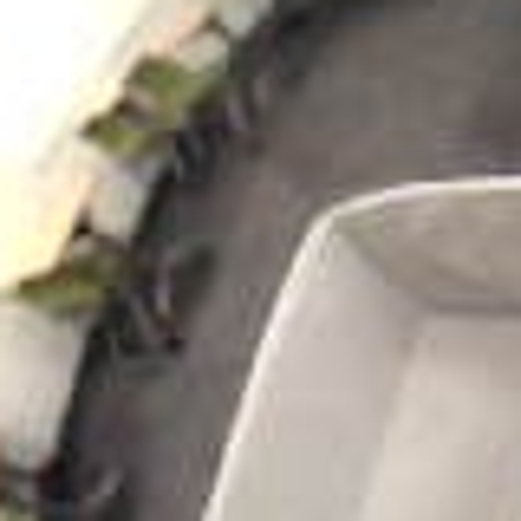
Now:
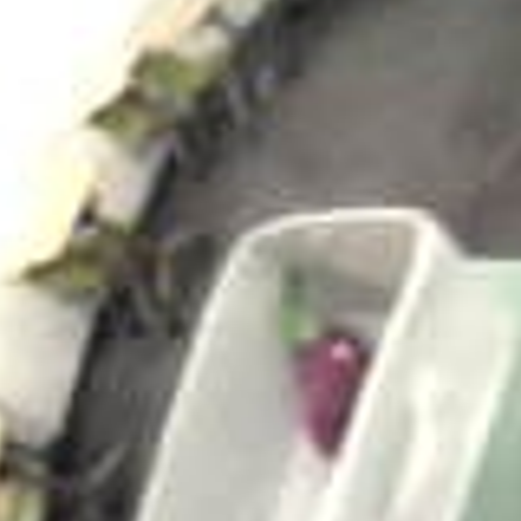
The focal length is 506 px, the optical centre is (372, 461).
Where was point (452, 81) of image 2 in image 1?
[464, 88]
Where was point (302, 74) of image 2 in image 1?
[302, 86]
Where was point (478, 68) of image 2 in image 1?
[491, 75]
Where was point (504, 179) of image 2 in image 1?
out of view
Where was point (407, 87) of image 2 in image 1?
[416, 95]
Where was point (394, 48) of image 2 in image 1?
[400, 56]
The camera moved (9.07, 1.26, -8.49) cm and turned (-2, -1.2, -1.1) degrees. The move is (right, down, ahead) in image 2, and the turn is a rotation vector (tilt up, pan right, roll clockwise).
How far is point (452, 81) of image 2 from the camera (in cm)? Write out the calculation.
Match in image 1: (464, 88)
Lens distortion: too large to triangulate
Depth ≈ 151.3 cm
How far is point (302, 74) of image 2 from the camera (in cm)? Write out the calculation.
Match in image 1: (302, 86)
Lens distortion: too large to triangulate
Depth ≈ 205.4 cm
